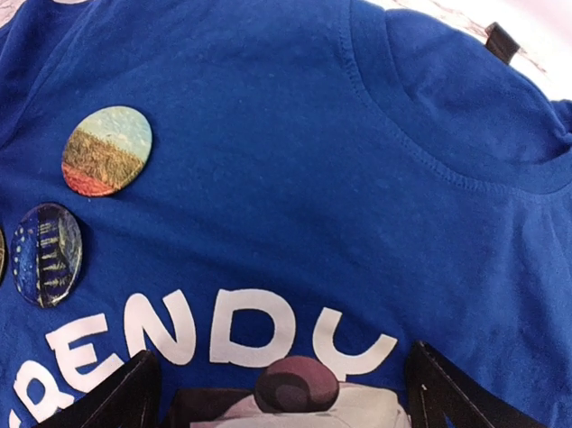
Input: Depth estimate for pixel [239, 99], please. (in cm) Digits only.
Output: 12
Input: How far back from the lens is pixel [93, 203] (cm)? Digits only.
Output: 11
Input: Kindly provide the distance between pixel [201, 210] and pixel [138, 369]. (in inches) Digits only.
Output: 2
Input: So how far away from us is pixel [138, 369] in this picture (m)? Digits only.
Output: 0.08
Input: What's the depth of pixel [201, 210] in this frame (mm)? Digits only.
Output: 108
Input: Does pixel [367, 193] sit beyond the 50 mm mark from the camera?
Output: Yes.
